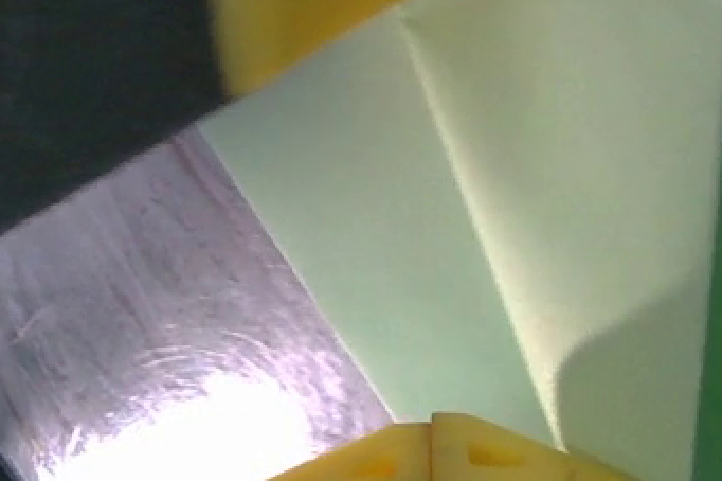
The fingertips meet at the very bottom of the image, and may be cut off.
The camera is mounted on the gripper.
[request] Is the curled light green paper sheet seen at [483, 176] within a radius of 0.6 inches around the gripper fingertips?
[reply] no
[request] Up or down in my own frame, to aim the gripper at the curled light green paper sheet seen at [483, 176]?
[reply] up
